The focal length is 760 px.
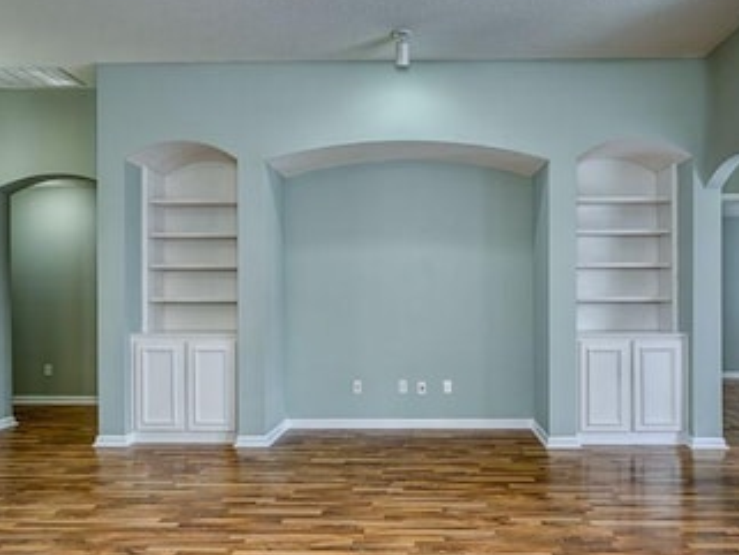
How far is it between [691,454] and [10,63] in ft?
20.2

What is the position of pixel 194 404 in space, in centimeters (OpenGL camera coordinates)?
(-147, -107, -633)

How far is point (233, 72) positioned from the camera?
20.4 feet

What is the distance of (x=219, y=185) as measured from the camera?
272 inches

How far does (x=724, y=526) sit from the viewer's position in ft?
12.4

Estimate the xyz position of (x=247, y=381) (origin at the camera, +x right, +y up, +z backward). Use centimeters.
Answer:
(-99, -85, -611)

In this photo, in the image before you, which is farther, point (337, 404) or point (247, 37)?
point (337, 404)

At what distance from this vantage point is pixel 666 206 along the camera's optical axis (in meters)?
6.61

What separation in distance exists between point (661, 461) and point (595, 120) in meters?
2.68

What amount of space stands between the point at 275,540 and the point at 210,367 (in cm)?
298

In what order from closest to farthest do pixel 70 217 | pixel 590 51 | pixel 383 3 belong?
pixel 383 3 → pixel 590 51 → pixel 70 217

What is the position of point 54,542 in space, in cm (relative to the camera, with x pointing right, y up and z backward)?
(-150, -126, -352)

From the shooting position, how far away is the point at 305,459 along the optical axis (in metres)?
5.55

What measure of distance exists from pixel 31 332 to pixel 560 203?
603cm

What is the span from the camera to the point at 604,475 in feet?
16.3

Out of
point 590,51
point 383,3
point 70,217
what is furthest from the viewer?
point 70,217

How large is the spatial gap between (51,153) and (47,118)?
0.32 meters

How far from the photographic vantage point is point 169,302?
6.77 meters

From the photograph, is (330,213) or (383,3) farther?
(330,213)

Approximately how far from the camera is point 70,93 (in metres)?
7.05

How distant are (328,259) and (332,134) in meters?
1.32

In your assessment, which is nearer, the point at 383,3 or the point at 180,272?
the point at 383,3

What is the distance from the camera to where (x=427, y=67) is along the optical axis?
242 inches
